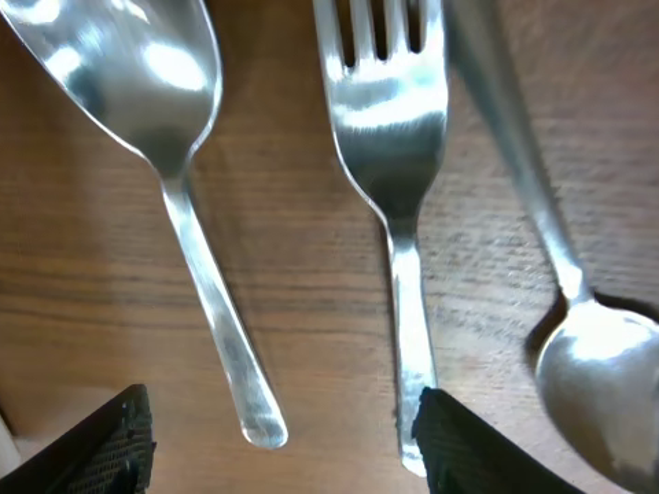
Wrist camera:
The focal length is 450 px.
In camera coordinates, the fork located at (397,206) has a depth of 0.12 m.
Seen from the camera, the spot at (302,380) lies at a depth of 0.16 m.
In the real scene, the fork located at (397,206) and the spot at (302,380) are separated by 0.08 m, point to point.
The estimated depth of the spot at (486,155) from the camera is 0.11 m.
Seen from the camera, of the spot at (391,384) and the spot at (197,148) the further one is the spot at (391,384).
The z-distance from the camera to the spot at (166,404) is 0.17 m.
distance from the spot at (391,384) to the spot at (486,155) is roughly 0.09 m
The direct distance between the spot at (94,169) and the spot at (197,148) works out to 0.03 m.
